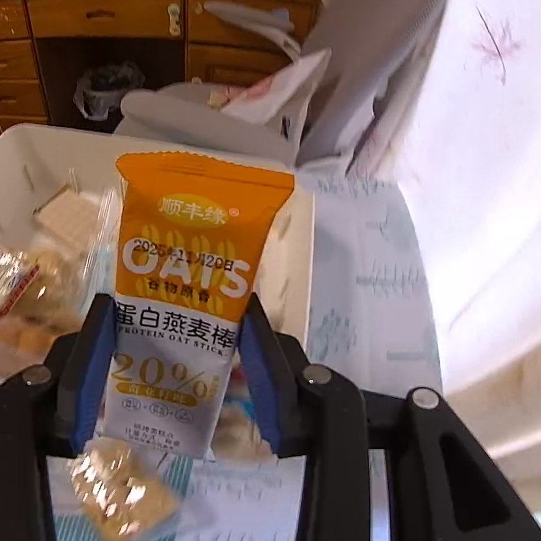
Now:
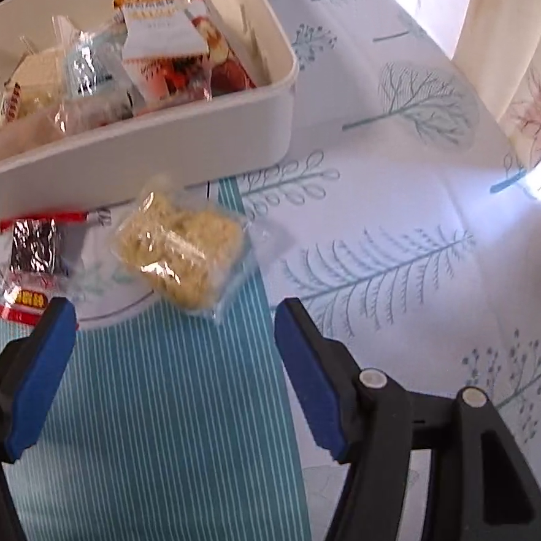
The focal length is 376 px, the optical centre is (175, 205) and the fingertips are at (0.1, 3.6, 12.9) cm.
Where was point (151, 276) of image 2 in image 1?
[86, 508]
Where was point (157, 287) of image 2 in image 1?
[88, 517]
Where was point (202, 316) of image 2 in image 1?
out of view
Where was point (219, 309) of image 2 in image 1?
out of view
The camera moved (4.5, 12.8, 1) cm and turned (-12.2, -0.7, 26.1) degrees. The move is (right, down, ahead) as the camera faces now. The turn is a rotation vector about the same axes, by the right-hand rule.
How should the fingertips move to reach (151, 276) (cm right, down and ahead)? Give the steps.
In image 1: (86, 508)
Lens distortion: too large to triangulate
Depth by eye ≈ 22.1 cm
Right of the camera = (x − centre x) × depth ÷ focal length = (151 − 175) × 22.1 ÷ 376 = -1.4 cm
Down from the camera = (y − centre y) × depth ÷ focal length = (276 − 205) × 22.1 ÷ 376 = 4.2 cm
From the fingertips = (right, down, depth) − fingertips = (-1.4, 4.2, 22.1) − (0.1, 3.6, 12.9) = (-1.5, 0.6, 9.2) cm
Is that point where the fingertips would close? no
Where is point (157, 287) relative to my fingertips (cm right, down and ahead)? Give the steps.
In image 1: (88, 517)
Lens distortion: too large to triangulate
Depth by eye ≈ 22.1 cm
Right of the camera = (x − centre x) × depth ÷ focal length = (157 − 175) × 22.1 ÷ 376 = -1.1 cm
Down from the camera = (y − centre y) × depth ÷ focal length = (287 − 205) × 22.1 ÷ 376 = 4.8 cm
From the fingertips = (right, down, depth) − fingertips = (-1.1, 4.8, 22.1) − (0.1, 3.6, 12.9) = (-1.2, 1.2, 9.2) cm
Is that point where the fingertips would close? no
